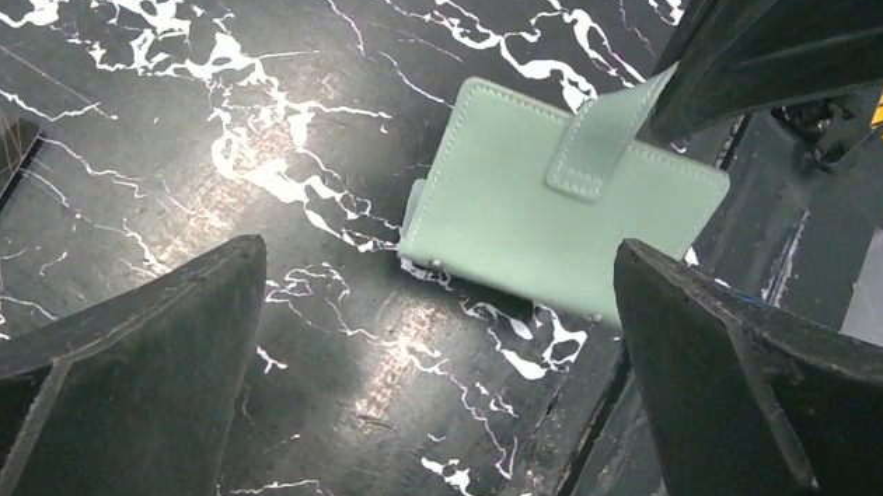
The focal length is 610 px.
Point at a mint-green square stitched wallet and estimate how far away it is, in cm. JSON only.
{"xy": [545, 187], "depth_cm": 22.7}
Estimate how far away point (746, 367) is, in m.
0.084
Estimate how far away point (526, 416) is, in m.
0.310
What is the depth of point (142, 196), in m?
0.277
